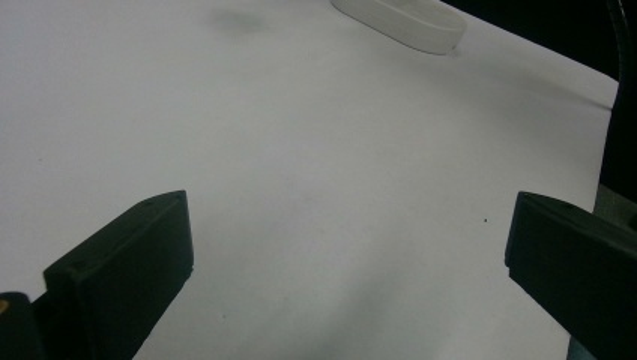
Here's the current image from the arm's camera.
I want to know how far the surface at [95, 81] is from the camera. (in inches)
Roughly 8.8in from the viewpoint.
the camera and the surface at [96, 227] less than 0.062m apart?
no
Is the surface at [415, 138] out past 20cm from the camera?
yes
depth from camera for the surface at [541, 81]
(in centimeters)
The surface at [541, 81] sits about 40.5cm away.
